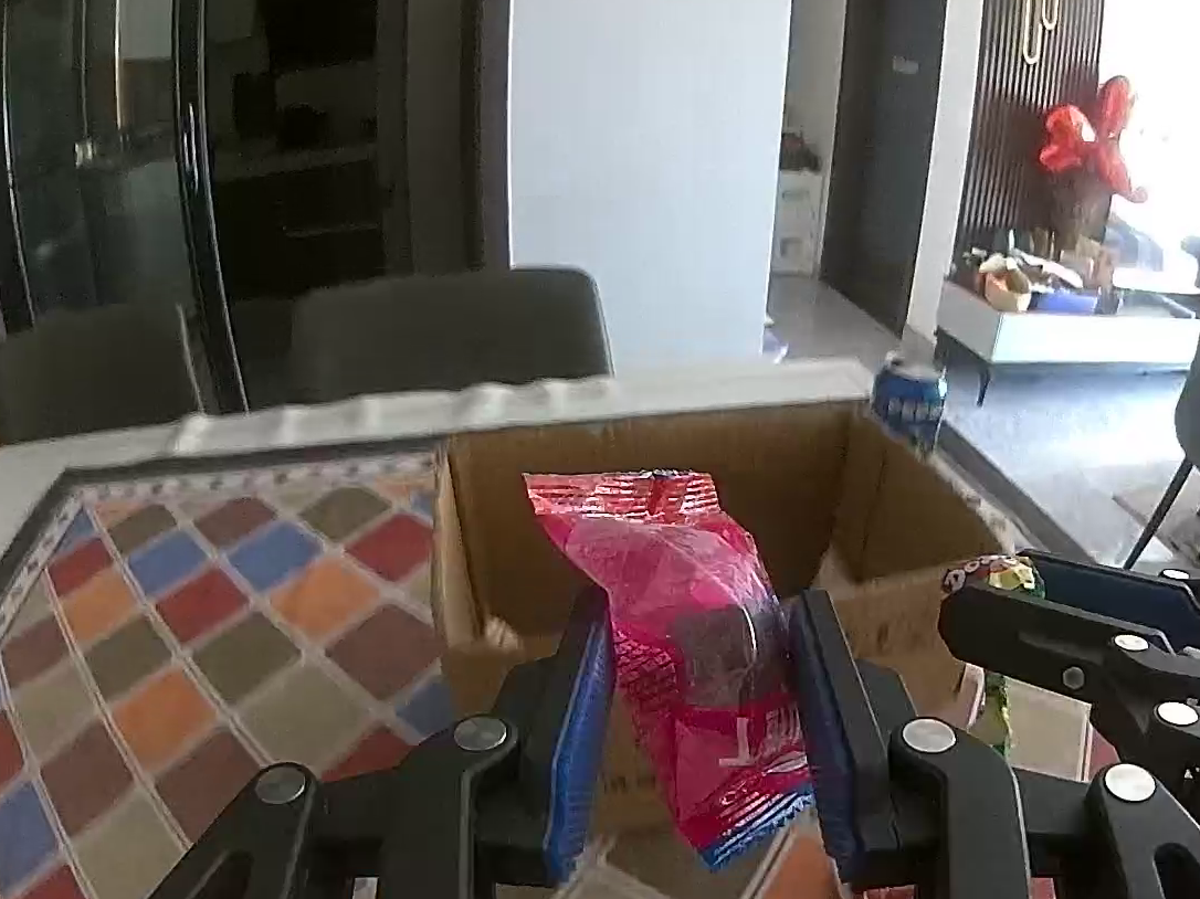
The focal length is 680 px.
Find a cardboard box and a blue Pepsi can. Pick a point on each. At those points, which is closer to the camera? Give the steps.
Cardboard box: pixel (835, 500), depth ≈ 40.3 cm
Blue Pepsi can: pixel (909, 395), depth ≈ 52.8 cm
Depths: 40.3 < 52.8
Closer: cardboard box
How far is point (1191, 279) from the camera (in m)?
2.828
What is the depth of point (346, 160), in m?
2.707
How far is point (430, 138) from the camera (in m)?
1.364
